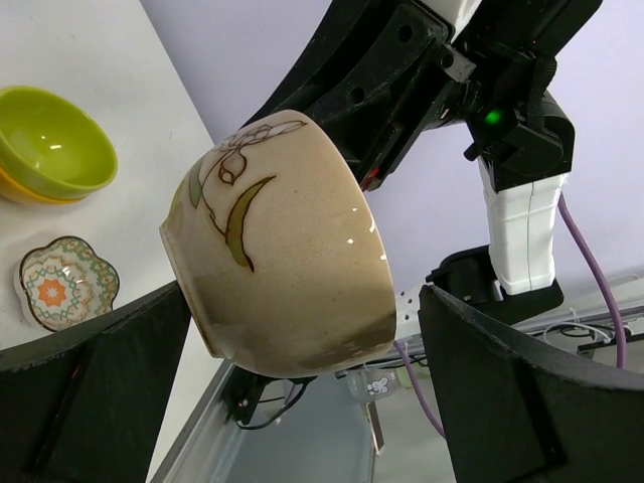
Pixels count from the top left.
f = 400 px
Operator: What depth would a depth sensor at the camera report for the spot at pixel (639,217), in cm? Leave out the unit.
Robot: 75.3
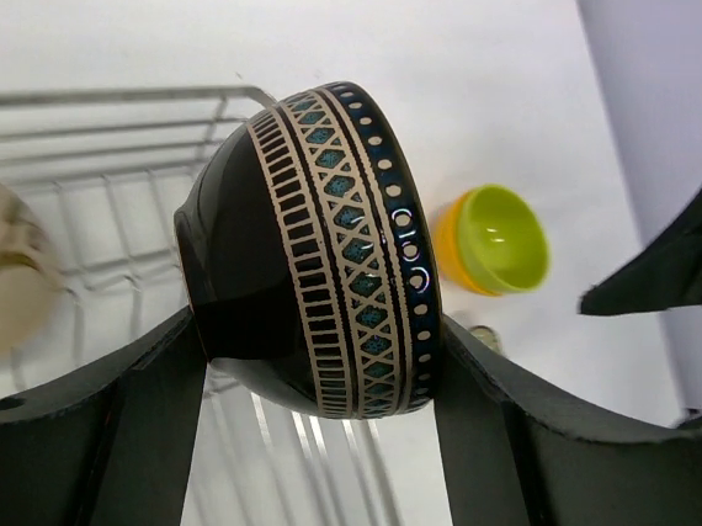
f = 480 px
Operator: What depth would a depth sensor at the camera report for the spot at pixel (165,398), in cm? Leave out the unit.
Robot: 10.4
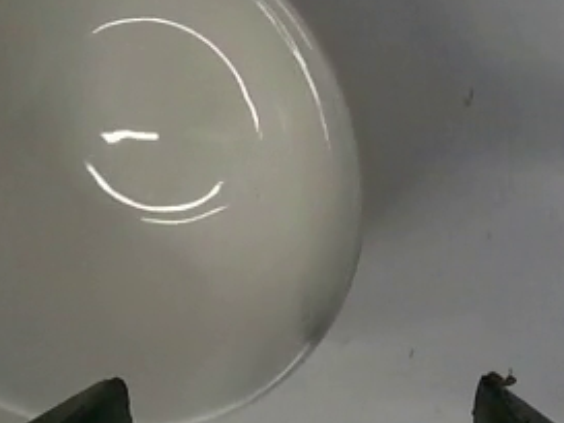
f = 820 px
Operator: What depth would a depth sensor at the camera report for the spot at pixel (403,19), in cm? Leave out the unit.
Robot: 19.6
